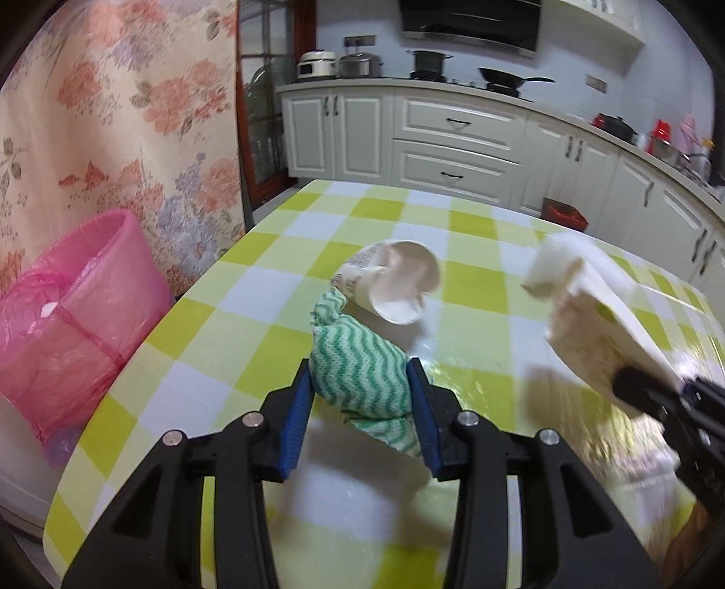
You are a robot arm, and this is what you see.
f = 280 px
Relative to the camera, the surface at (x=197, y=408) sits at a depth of 14.6 cm.
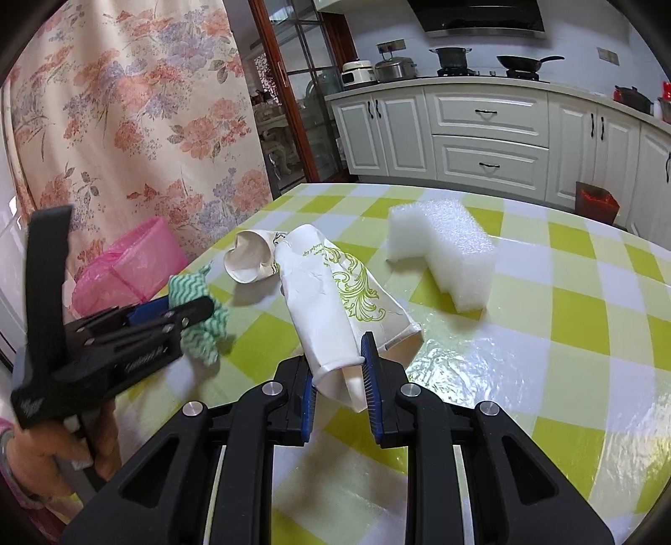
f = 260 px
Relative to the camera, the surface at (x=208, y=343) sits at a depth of 18.6 cm.
